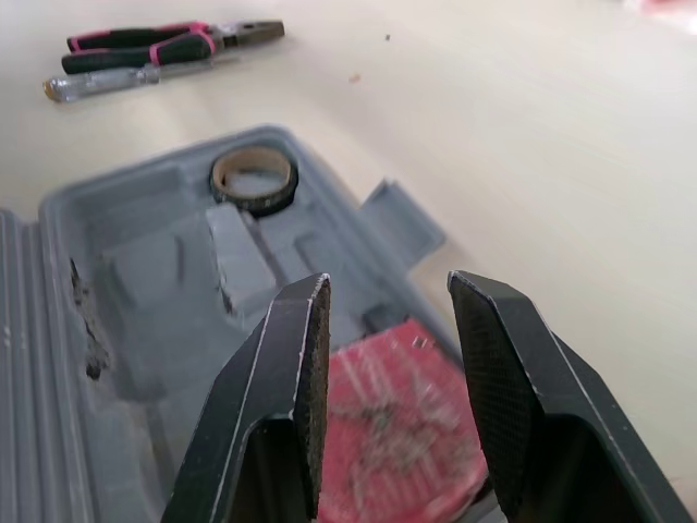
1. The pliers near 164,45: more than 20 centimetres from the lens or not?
yes
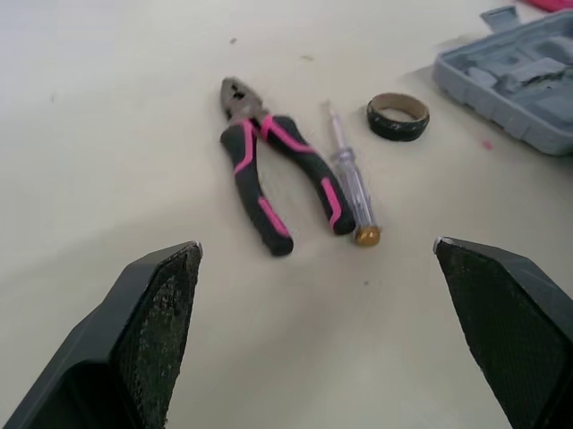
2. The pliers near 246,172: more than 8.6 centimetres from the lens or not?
yes
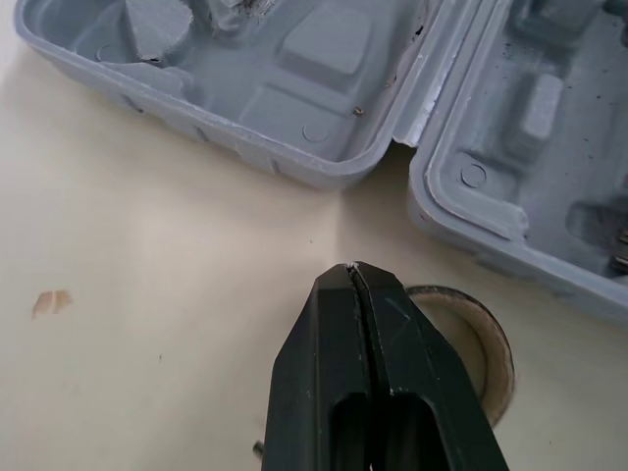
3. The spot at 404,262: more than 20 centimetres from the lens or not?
no
